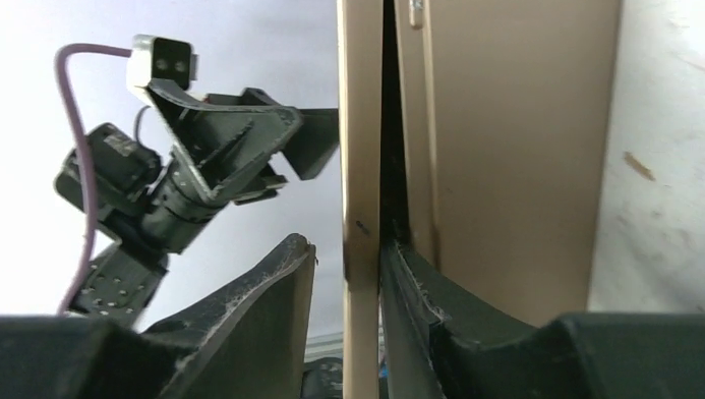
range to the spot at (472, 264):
14 centimetres
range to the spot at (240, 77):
54 centimetres
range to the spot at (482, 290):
14 centimetres
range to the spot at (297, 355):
12 centimetres
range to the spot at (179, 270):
70 centimetres
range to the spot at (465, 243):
13 centimetres
